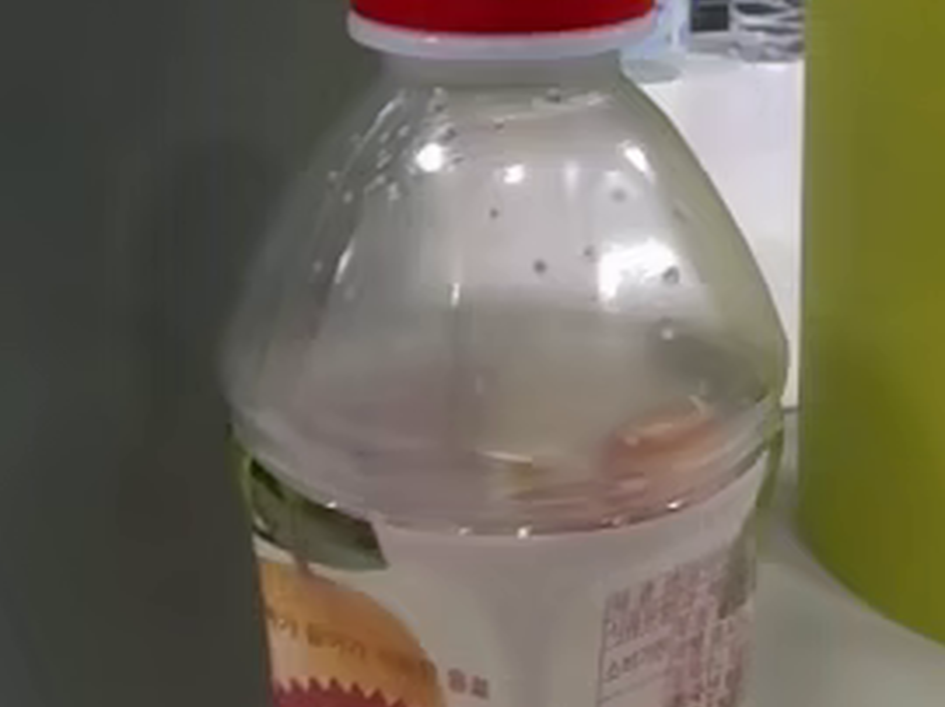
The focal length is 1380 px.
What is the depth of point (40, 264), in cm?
19.1
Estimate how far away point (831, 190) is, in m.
0.343
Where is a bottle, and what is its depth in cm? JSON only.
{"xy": [509, 418], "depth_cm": 13.7}
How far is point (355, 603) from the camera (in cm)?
15.0
